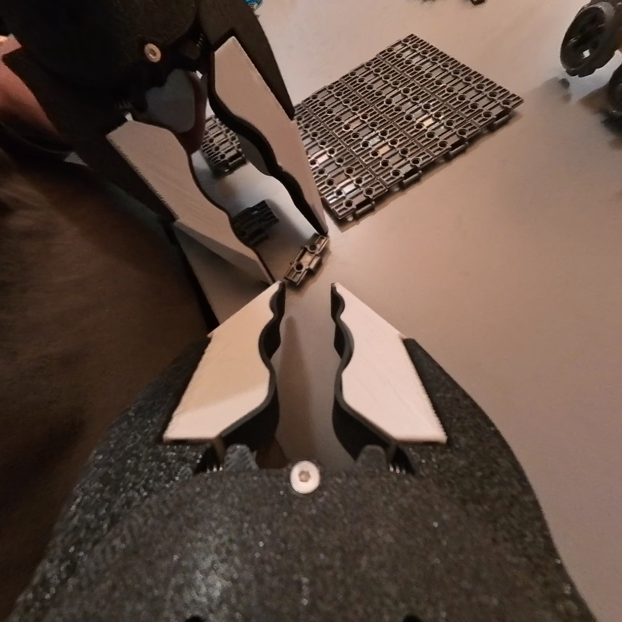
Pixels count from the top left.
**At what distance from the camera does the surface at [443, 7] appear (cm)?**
24.0

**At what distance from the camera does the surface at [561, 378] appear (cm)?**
12.8

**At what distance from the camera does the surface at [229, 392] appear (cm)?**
7.4

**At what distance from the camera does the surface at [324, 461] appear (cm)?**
13.4

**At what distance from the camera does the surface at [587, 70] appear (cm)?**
17.3

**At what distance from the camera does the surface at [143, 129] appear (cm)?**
11.5

